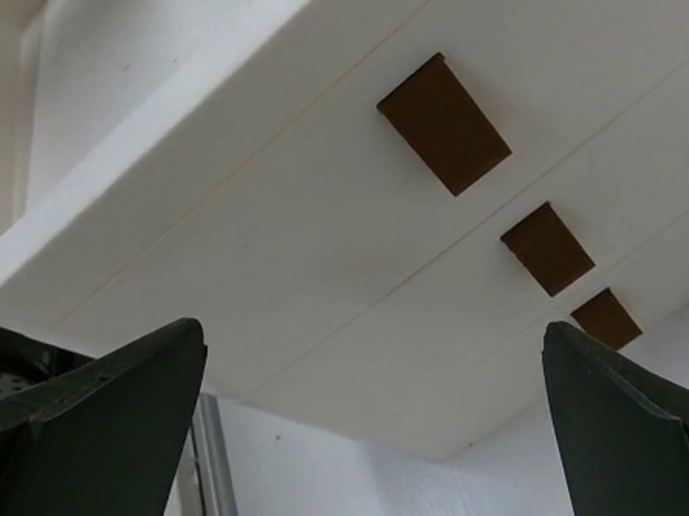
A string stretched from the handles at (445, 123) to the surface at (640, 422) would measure 4 in.
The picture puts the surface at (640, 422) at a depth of 3 in.
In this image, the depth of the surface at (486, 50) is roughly 6 in.
